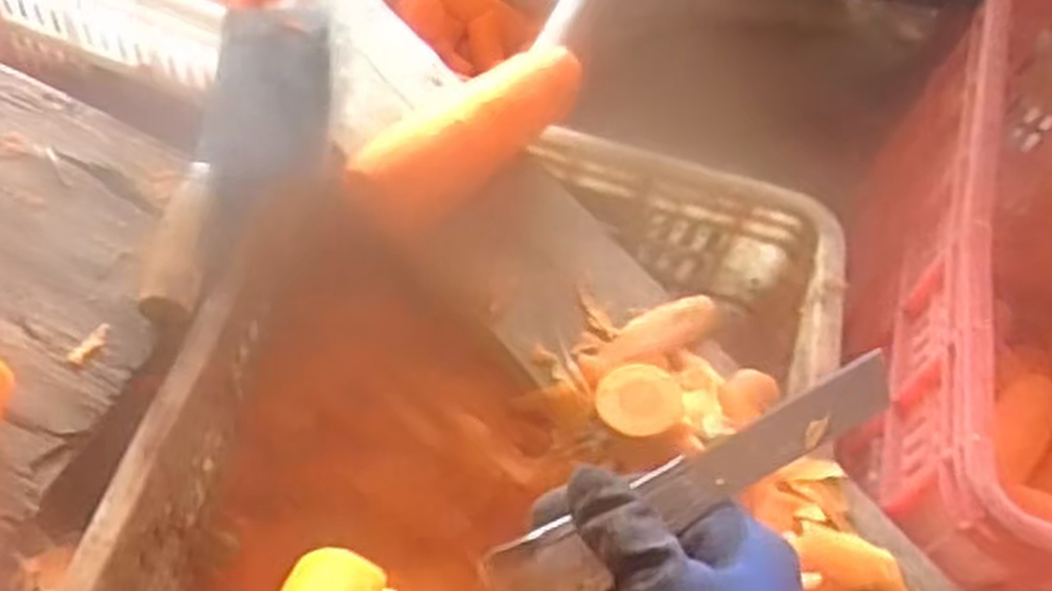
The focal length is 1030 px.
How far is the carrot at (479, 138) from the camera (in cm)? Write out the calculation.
Edge pixels: (360, 205), (577, 57)
True span ≈ 15.7 cm
Span in the image = √((577 - 360)² + (205 - 57)²) = 263 px
Distance = focal length × true span / span in the image = 1030 × 15.7 / 263 = 61.5 cm
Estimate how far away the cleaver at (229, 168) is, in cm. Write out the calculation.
Edge pixels: (287, 8), (181, 321)
True span ≈ 20.2 cm
Span in the image = √((287 - 181)² + (321 - 8)²) = 330 px
Distance = focal length × true span / span in the image = 1030 × 20.2 / 330 = 63.0 cm
